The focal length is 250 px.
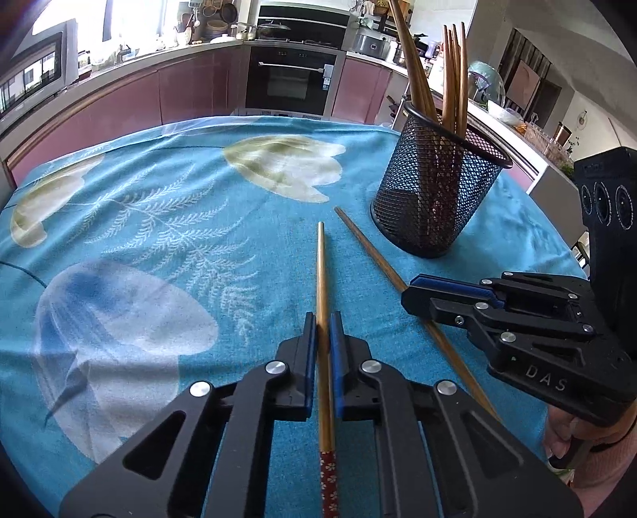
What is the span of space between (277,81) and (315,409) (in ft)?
7.92

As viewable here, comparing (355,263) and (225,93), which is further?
(225,93)

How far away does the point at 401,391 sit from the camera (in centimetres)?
6.6

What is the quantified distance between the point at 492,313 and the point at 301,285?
0.11 meters

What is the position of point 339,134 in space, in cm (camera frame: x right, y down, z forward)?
(2.5, -16.2, 29.6)

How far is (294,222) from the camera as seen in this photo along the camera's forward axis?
180mm

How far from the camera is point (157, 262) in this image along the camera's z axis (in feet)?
0.44

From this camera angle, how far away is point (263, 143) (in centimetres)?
24.6

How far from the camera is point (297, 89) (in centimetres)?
187.3

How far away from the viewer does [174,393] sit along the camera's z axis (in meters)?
0.09

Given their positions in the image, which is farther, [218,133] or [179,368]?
[218,133]

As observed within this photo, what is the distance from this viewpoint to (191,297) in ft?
0.41

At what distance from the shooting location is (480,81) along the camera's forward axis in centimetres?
90.2

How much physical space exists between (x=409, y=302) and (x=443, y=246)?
2.82 inches

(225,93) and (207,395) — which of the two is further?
(225,93)

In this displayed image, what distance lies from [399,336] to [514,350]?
0.251 ft

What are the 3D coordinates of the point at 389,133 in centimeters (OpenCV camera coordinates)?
(10.1, -18.3, 32.1)
